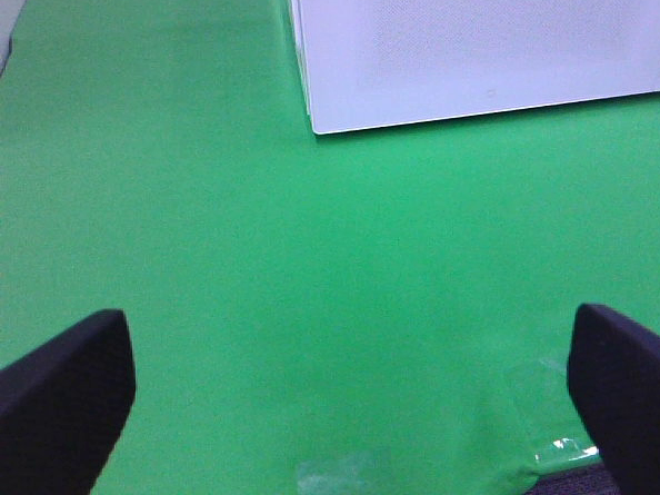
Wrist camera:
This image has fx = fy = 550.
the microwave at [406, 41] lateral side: right
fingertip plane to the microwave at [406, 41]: 39.0 centimetres
